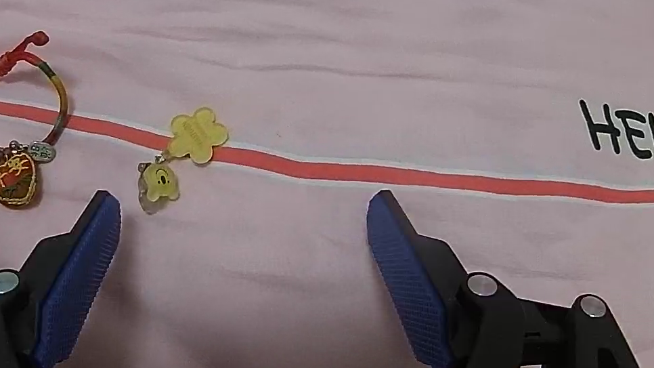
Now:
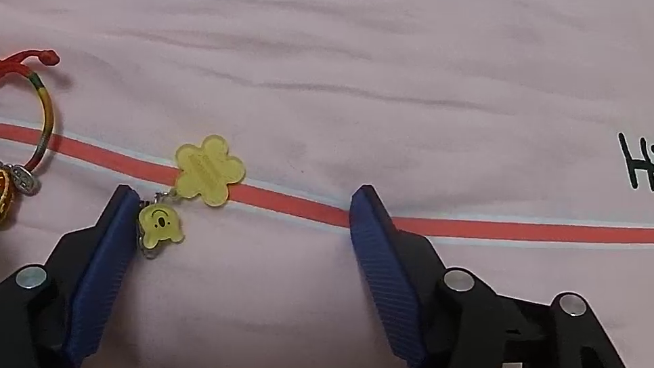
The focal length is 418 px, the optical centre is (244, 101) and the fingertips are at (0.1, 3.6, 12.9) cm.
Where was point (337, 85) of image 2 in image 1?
[313, 63]
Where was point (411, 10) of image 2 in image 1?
out of view
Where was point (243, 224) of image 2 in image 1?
[229, 180]
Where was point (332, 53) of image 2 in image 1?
[309, 37]
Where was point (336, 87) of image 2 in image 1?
[312, 65]
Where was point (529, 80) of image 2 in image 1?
[490, 54]
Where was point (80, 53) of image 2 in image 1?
[90, 49]
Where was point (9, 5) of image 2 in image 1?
[26, 12]
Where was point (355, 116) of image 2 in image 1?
[328, 88]
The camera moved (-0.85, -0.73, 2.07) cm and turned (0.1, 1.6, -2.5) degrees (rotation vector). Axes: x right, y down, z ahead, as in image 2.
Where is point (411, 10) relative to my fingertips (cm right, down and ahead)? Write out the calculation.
In image 1: out of view, so can't triangulate
Depth by eye ≈ 14.5 cm
Right of the camera ≈ 6.3 cm
Down from the camera ≈ -3.4 cm
From the fingertips = (right, down, depth) - fingertips = (6.3, -3.4, 14.5) - (0.1, 3.6, 12.9) = (6.2, -7.0, 1.6) cm
Would the fingertips close on that exact spot? no
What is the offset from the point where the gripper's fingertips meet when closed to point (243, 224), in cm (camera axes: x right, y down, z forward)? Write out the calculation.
In image 1: (229, 180)
Lens distortion: small
With the camera's turn undone = (229, 180) rotated by (-0.1, -1.6, 2.5) degrees = (214, 180)
Disparity in y = 180 - 224 = -44 px
Pixels from centre = 180 - 101 = 79 px
Depth = (focal length × move down - pixels from centre × move ahead) / disparity = (418 × (-0.73) - 79 × 2.07) / (-44) = (-305.14 - 163.53) / (-44) = -468.67 / (-44) = 10.7 cm
Right of the camera ≈ 0.0 cm
Down from the camera ≈ 3.3 cm
From the fingertips = (right, down, depth) - fingertips = (0.0, 3.3, 10.7) - (0.1, 3.6, 12.9) = (-0.1, -0.3, -2.2) cm
Would the fingertips close on that exact spot? yes
